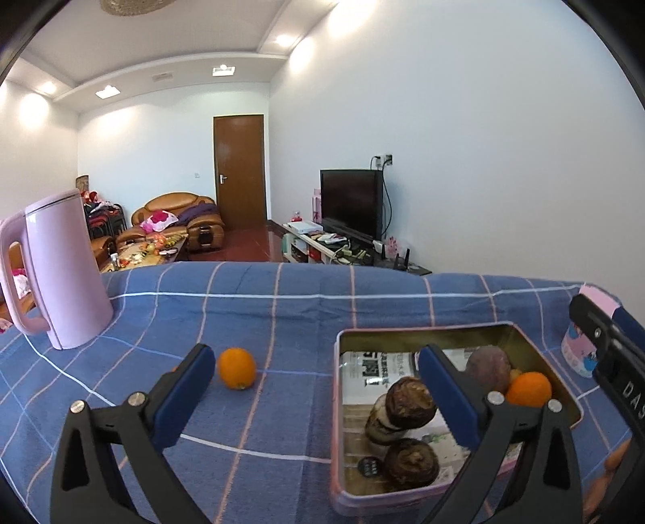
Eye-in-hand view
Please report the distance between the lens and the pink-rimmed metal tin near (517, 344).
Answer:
19 cm
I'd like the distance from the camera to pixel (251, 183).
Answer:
397 cm
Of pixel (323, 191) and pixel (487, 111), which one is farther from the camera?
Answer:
pixel (323, 191)
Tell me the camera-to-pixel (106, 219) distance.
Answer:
253 cm
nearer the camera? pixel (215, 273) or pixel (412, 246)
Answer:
pixel (215, 273)
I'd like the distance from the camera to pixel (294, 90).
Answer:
253 cm
